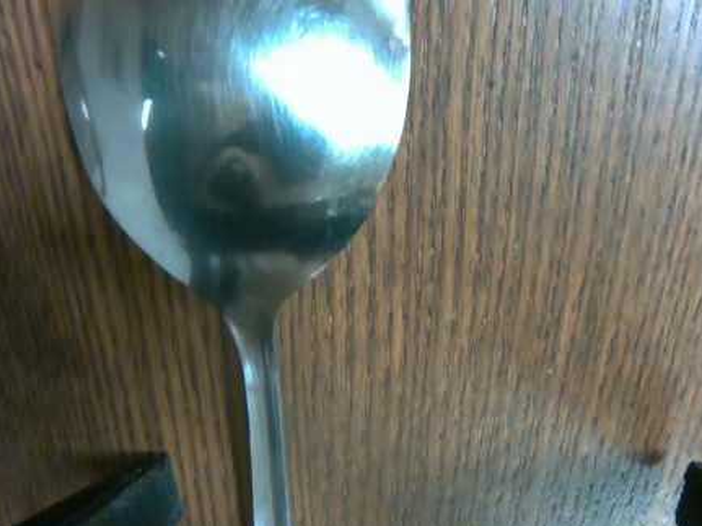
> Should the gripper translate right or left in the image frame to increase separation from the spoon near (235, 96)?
right
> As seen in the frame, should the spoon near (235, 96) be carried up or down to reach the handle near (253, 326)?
down
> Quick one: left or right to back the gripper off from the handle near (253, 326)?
right
